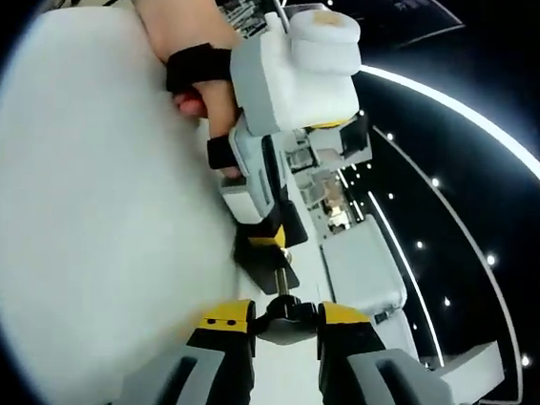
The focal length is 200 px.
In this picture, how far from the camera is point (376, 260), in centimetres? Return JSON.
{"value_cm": 68.6}
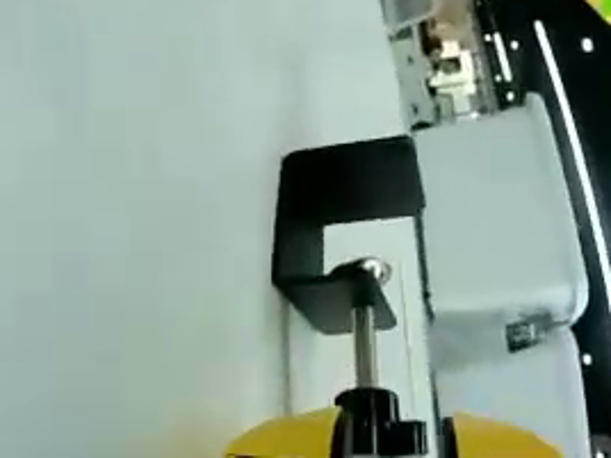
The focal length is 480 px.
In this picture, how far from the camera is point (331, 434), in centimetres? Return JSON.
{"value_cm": 9.7}
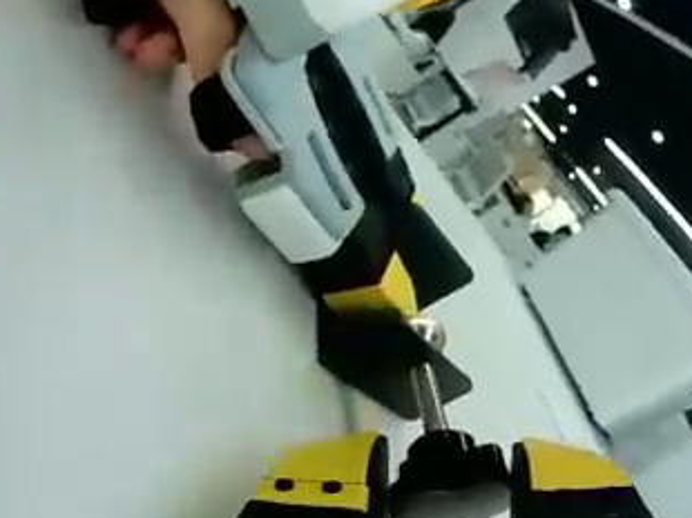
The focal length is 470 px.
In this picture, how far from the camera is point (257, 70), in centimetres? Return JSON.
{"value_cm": 11.7}
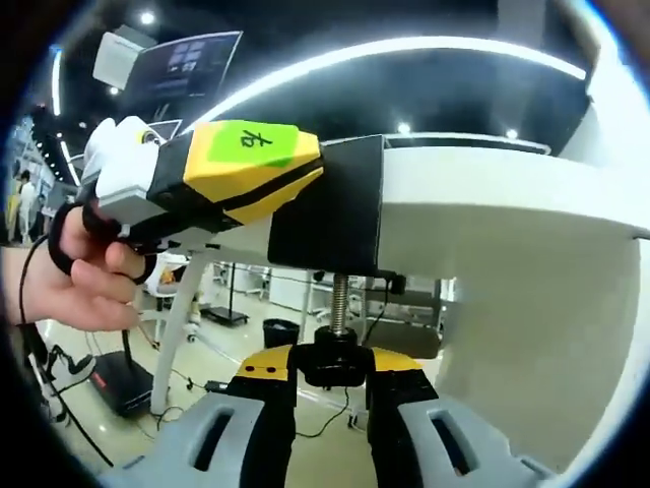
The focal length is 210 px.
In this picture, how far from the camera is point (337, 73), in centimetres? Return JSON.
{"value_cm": 197.7}
